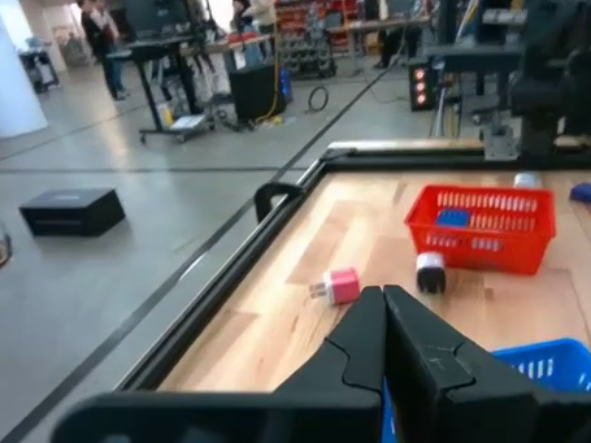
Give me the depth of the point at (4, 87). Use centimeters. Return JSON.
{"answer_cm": 479.9}
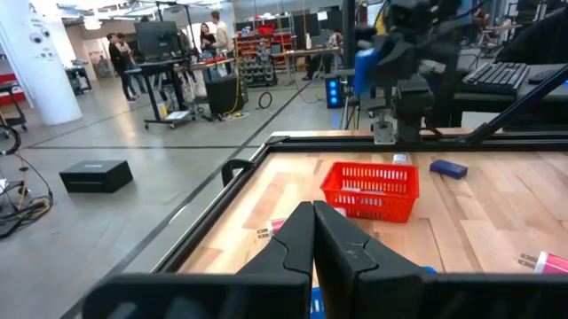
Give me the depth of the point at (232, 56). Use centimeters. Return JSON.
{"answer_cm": 503.4}
